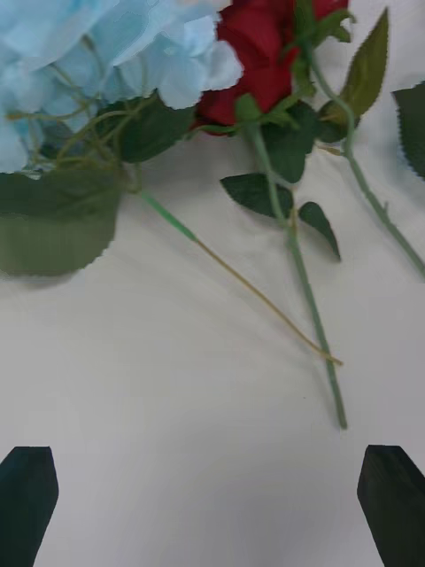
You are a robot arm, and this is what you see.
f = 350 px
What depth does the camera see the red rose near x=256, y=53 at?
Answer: Close to 19.9 cm.
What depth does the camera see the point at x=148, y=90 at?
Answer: Close to 17.9 cm.
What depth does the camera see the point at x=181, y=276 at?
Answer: Close to 25.6 cm.
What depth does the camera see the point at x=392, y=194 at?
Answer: Close to 30.0 cm.
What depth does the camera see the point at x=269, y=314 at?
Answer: Close to 27.3 cm.
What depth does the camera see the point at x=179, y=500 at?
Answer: Close to 25.7 cm.
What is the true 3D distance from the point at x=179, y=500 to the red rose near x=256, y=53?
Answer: It's about 30.5 cm.
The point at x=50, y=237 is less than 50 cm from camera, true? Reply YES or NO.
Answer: YES
